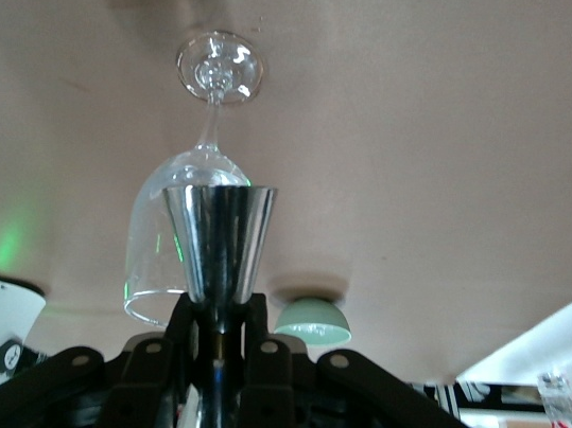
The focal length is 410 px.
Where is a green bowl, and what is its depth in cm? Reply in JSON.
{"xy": [311, 319], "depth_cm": 67.4}
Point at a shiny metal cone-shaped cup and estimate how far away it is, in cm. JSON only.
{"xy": [219, 220], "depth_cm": 12.8}
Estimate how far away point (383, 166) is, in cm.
41.7
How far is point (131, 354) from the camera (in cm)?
11.6
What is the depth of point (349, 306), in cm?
74.2
